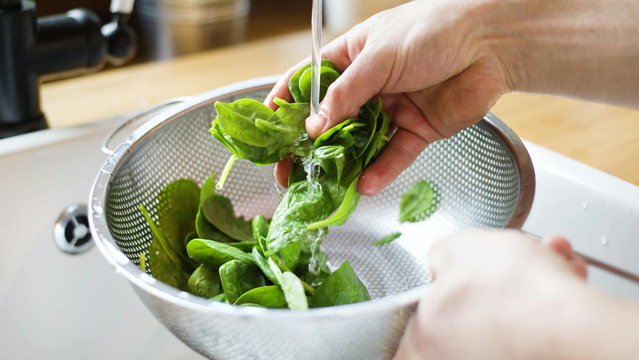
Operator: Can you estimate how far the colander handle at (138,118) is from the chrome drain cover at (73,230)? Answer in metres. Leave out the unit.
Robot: 0.090
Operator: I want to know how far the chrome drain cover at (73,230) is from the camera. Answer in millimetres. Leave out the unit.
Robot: 504
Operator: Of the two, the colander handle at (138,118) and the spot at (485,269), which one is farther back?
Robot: colander handle at (138,118)
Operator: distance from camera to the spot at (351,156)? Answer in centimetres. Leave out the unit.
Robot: 42.2
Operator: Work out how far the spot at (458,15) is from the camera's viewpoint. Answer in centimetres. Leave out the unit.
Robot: 41.0
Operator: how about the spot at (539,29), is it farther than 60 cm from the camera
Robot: no
